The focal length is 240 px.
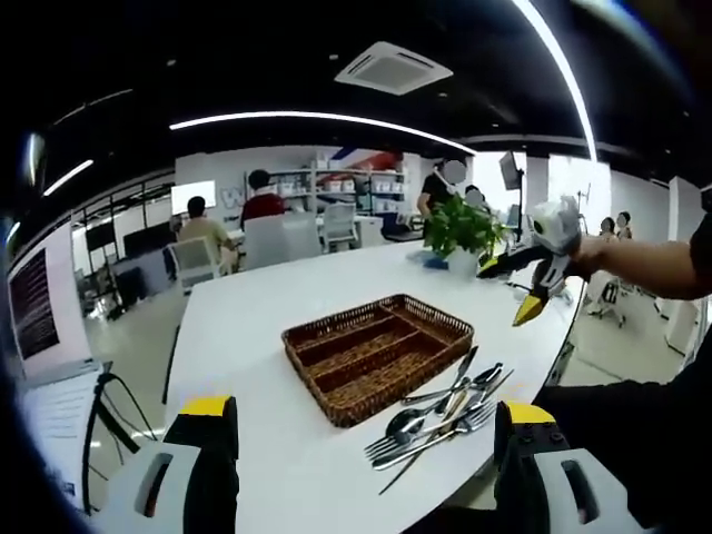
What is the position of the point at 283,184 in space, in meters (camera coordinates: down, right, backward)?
(-2.275, -1.878, -4.570)

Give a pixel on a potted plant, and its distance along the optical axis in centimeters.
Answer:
(456, 228), 83.8 centimeters

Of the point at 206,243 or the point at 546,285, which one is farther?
the point at 206,243

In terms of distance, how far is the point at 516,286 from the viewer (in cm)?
80.6

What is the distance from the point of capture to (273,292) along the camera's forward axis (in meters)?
0.814

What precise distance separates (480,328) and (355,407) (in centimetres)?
40.3

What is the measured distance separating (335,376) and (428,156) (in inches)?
264.02

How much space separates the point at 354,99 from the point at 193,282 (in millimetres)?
3324

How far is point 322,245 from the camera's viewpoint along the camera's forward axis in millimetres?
3091

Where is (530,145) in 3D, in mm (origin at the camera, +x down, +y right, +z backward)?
(-3067, 3477, -3456)

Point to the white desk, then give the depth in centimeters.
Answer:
(267, 323), 60.4 centimeters

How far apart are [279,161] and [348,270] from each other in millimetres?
4779

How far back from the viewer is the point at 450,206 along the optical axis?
0.896 meters

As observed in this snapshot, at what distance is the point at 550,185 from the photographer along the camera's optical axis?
347.4 cm

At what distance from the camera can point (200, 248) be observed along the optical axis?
65.84 inches

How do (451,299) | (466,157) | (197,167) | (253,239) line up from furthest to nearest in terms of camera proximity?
1. (466,157)
2. (197,167)
3. (253,239)
4. (451,299)

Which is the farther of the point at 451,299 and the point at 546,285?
the point at 451,299

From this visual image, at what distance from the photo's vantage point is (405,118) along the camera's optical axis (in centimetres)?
355.0

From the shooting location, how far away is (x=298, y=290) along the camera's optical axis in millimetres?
818
